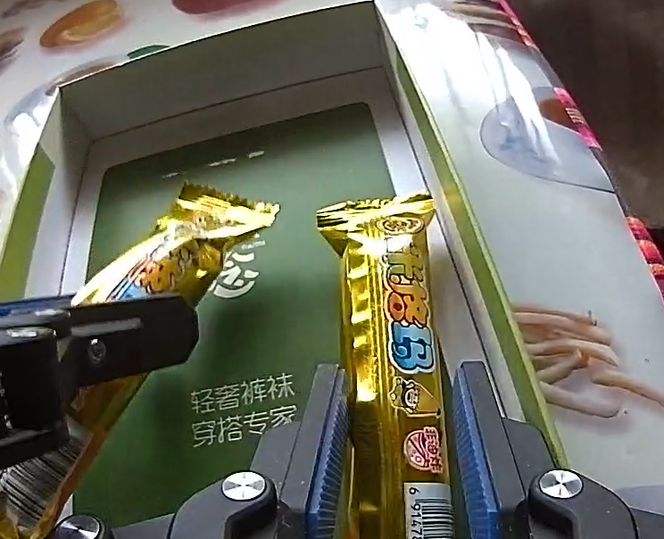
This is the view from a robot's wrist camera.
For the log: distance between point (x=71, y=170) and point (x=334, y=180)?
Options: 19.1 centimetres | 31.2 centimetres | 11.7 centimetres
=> 11.7 centimetres
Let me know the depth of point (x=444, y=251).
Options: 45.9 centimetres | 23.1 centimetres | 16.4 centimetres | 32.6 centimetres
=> 16.4 centimetres
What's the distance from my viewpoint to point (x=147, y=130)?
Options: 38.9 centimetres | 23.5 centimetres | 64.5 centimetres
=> 23.5 centimetres
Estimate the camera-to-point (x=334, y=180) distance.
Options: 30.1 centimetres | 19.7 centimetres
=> 19.7 centimetres
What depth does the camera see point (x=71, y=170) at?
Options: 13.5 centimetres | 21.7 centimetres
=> 21.7 centimetres
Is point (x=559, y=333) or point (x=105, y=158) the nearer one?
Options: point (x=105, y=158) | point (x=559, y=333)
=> point (x=559, y=333)
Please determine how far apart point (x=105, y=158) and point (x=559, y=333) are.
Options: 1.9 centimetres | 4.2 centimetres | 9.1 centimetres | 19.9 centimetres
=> 19.9 centimetres
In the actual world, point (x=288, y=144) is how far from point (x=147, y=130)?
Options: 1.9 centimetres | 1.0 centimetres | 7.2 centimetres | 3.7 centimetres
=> 7.2 centimetres
